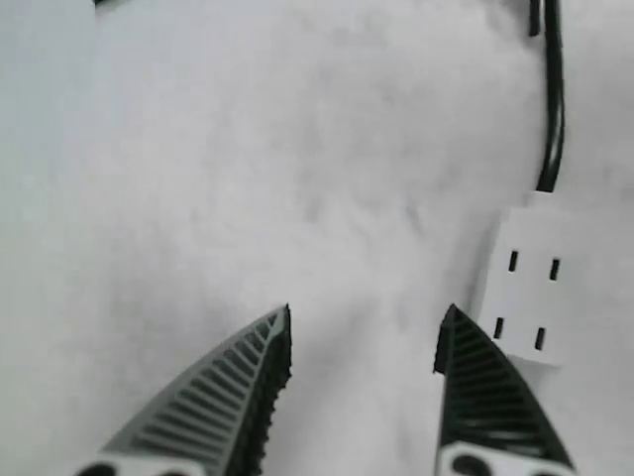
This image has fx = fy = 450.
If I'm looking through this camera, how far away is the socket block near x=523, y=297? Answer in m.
0.143
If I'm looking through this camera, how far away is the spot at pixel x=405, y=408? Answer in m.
0.151
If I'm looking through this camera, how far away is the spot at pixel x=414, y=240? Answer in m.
0.152
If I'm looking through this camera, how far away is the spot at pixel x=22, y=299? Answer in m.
0.193
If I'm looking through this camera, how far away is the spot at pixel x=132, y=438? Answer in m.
0.084
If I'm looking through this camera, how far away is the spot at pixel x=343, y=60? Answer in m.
0.158
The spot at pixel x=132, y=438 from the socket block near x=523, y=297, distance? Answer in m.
0.118
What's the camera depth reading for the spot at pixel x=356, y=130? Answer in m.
0.157
